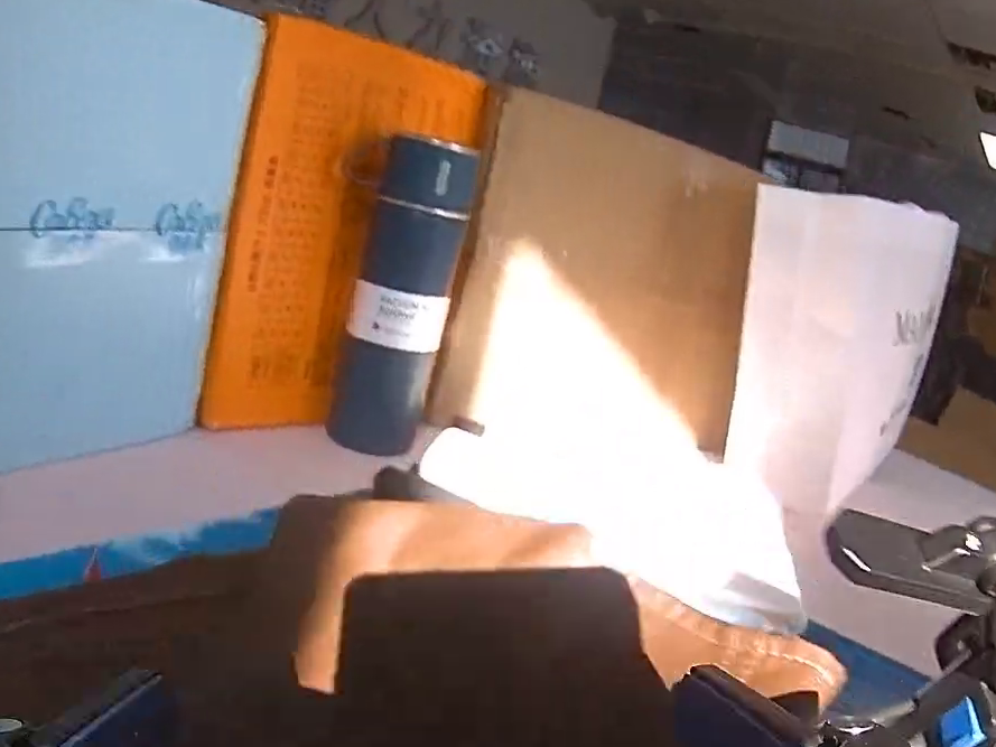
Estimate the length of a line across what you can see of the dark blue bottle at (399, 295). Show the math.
True size ~ 6.3 cm
Opposite edges: (355, 285), (447, 307)
Apparent size = sqrt((447 - 355)**2 + (307 - 285)**2) = 95 px
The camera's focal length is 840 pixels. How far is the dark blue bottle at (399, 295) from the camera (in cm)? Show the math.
Distance from the camera = focal length * true size / apparent size = 840 * 6.3 / 95 = 55.7 cm
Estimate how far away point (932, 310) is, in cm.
68.5
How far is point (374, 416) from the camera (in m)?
0.57
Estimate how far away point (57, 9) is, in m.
0.33
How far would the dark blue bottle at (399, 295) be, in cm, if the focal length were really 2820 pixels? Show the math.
Distance from the camera = focal length * true size / apparent size = 2820 * 6.3 / 95 = 187.0 cm
